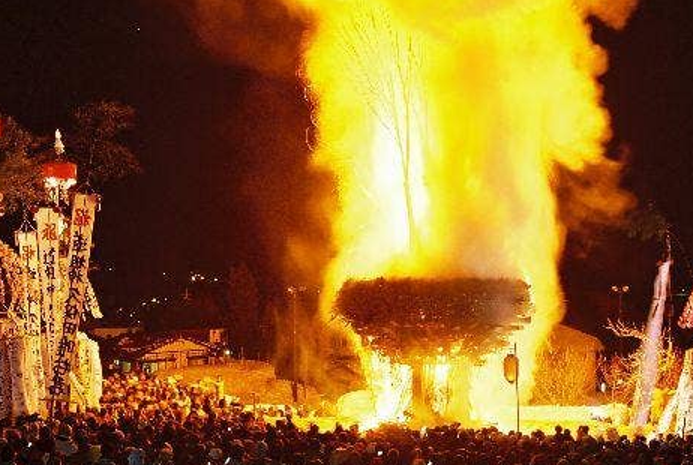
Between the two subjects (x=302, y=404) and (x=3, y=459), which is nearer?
(x=3, y=459)

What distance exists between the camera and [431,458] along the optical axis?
479 inches

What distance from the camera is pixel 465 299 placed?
800 inches

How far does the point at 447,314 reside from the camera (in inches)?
800

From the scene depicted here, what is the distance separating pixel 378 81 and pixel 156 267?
37.4 metres

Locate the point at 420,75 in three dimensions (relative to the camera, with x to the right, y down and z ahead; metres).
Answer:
(1.86, -3.92, 24.84)

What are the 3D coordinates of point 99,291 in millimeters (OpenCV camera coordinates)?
(-13619, 3269, 54844)

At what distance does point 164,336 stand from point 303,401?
23.7ft

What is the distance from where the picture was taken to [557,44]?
2640 centimetres

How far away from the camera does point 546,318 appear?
2914 cm

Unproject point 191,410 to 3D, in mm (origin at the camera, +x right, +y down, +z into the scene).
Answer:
(-2908, 3328, 18640)

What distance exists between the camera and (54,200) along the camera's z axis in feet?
66.5

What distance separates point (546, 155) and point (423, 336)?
909 cm

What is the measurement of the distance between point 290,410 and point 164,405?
4819mm

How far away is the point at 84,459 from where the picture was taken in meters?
11.5

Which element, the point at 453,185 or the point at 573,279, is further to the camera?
the point at 573,279

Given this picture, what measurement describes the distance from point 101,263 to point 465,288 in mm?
37686

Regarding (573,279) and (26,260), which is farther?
(573,279)

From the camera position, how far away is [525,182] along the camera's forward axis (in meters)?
25.9

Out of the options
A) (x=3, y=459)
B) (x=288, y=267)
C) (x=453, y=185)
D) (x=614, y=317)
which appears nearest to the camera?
(x=3, y=459)

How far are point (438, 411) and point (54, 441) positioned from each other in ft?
36.0

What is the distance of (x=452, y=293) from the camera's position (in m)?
20.3

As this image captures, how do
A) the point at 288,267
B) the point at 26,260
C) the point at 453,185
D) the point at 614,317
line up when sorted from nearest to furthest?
the point at 26,260
the point at 453,185
the point at 614,317
the point at 288,267
